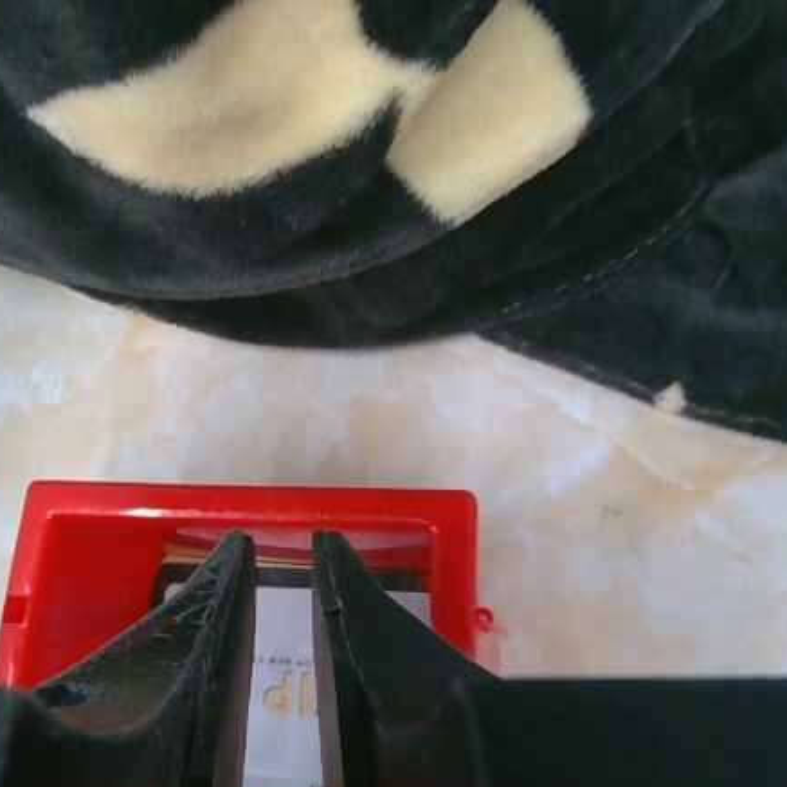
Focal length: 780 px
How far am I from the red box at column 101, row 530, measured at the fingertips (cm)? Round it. 8 cm
